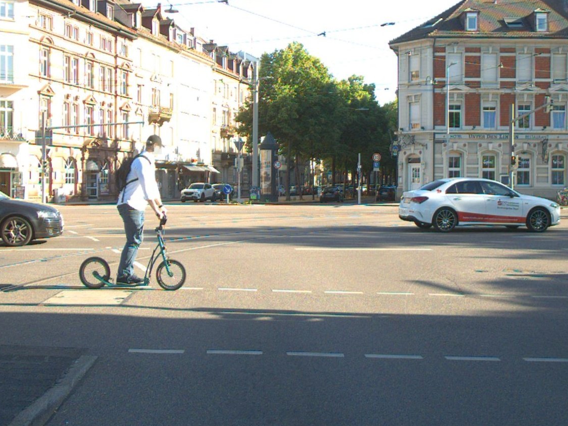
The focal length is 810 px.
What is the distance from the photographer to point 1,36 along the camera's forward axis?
5663 centimetres

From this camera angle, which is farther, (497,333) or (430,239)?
(430,239)

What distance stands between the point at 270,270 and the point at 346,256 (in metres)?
2.71

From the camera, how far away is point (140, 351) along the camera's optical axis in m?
7.09

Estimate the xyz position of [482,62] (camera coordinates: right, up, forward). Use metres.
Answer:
(14.12, 10.20, 58.08)

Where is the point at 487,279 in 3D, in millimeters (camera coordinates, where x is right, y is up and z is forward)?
(3085, -956, 12467)

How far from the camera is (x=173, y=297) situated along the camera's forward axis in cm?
990

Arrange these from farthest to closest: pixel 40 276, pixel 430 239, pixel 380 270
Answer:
pixel 430 239, pixel 380 270, pixel 40 276

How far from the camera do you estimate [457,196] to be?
2246cm

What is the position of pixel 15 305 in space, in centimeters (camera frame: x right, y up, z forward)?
(-298, -98, 902)

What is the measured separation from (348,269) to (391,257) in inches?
89.3

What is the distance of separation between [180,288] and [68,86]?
57.0 metres

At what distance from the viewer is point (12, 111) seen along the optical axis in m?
57.5

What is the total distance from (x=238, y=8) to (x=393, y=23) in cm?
490

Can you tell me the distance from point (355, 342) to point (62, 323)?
9.41 feet

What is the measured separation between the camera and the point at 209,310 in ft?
29.5

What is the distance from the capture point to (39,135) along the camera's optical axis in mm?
57822

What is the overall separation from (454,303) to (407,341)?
8.14 feet

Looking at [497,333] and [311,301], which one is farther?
[311,301]

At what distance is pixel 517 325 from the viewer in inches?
345

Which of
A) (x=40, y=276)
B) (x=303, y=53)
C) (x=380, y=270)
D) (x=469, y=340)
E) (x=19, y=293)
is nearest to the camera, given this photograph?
(x=469, y=340)

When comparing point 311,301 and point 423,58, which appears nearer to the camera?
point 311,301

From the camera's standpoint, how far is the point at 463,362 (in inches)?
275
